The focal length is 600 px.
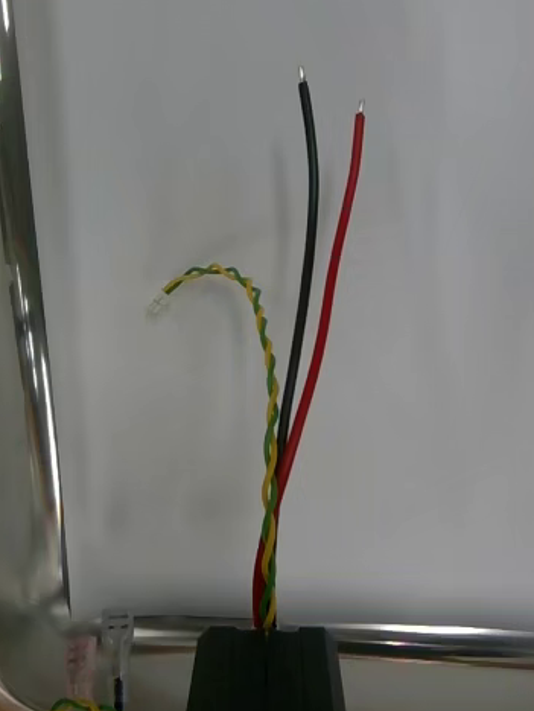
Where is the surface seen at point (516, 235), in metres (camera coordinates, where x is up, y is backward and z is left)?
(0.029, -0.146, -0.061)

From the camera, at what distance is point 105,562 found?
0.598 feet

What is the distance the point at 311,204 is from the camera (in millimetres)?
146

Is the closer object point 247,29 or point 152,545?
point 247,29

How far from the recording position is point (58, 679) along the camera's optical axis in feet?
0.555

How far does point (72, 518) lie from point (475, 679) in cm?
12.6

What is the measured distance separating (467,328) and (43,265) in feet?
0.367

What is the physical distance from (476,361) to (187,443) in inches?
3.20

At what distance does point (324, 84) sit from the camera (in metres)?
0.140

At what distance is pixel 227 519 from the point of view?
0.175m

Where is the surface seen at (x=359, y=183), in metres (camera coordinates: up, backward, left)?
(0.042, -0.146, -0.023)

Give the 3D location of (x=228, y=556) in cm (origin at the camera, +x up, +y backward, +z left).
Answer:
(-6.0, -17.8, 1.1)

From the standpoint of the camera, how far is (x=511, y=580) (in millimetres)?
173

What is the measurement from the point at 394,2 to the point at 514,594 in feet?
0.528

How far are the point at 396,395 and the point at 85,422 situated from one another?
0.285 ft

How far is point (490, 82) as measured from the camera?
0.137m

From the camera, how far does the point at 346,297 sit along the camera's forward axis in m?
0.154

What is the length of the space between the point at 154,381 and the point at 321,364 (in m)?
0.046

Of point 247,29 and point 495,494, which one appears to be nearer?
point 247,29

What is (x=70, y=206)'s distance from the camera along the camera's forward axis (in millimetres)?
154
